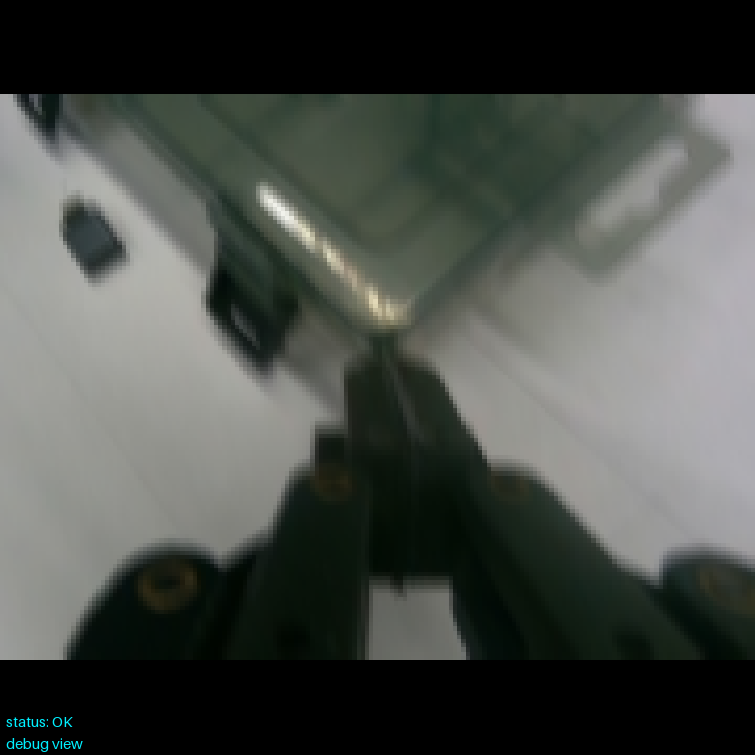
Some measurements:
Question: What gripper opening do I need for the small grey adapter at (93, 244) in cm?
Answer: 1.5

